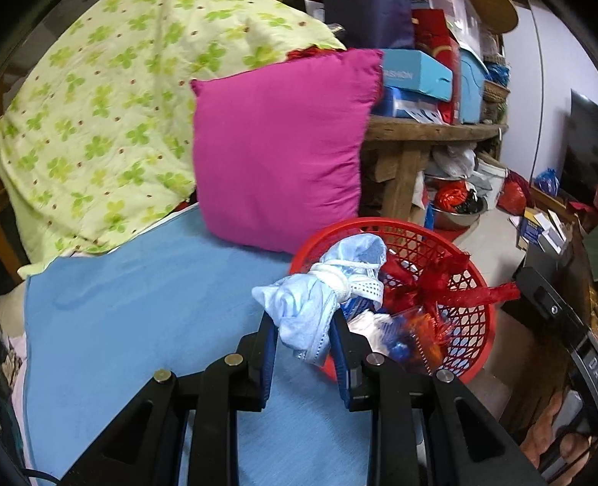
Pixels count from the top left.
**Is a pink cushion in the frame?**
Yes

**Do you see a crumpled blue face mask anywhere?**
Yes

